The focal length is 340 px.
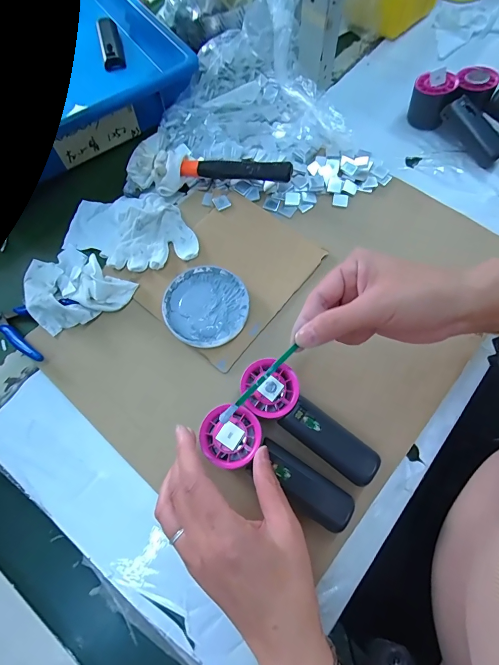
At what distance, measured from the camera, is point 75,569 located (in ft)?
1.057

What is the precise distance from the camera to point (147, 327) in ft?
1.324

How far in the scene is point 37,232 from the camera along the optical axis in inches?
22.05

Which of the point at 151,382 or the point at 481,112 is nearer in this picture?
the point at 151,382

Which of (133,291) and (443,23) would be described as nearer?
(133,291)

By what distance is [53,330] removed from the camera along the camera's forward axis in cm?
40.7

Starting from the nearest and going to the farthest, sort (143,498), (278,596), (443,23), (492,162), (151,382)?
(278,596), (143,498), (151,382), (492,162), (443,23)

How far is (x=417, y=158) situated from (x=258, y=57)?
30.6cm

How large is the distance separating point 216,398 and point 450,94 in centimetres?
51.8

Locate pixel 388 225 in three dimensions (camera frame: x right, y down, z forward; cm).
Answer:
(19.1, -14.7, 46.1)

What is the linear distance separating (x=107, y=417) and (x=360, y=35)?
0.753m

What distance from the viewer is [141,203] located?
18.85 inches

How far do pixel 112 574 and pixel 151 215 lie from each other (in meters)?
0.399

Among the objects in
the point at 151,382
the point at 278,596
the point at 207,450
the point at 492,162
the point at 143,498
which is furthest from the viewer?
the point at 492,162

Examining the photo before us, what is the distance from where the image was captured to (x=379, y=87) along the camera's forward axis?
1.759 ft

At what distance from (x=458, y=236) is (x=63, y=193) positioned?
1.973 ft

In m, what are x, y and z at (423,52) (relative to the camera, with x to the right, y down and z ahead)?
(0.302, -0.485, 0.582)

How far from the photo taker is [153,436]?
14.34 inches

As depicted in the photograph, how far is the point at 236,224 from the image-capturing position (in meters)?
0.451

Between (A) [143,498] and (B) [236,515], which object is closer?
(B) [236,515]

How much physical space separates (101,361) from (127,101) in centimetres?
38.5

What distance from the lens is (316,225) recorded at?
1.500 feet

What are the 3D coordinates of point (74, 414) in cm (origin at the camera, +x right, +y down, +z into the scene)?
(-19.3, 9.0, 37.1)
